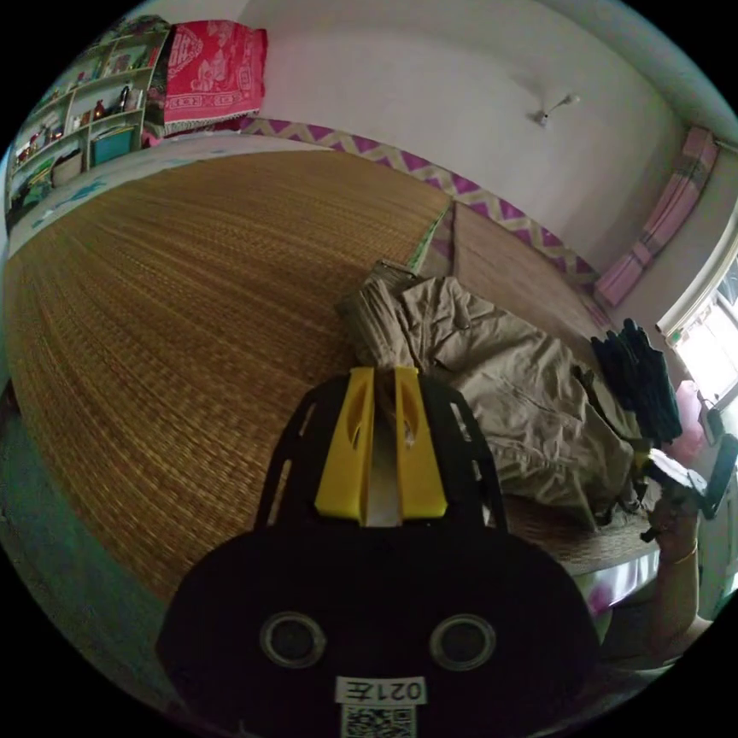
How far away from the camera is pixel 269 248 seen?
0.433 metres

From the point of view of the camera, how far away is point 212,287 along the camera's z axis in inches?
13.23

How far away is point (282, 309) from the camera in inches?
14.00

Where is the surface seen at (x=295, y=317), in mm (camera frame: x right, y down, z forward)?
(-112, -78, 355)

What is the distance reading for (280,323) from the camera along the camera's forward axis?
34.1 centimetres

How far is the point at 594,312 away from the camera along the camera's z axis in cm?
113.5

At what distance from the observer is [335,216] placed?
1.944ft

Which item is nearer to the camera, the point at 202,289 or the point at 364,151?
the point at 202,289

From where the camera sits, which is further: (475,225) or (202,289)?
(475,225)

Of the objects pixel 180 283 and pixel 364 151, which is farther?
pixel 364 151

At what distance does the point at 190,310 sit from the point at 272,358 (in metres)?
0.160

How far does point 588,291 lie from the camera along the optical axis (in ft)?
5.038

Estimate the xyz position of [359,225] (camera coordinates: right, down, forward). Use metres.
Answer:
(-0.032, -0.392, 0.596)

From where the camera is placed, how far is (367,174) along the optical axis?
1019mm

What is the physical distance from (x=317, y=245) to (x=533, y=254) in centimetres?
151.3

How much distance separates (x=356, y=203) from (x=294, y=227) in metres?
0.319

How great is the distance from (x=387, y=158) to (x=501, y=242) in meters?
1.110
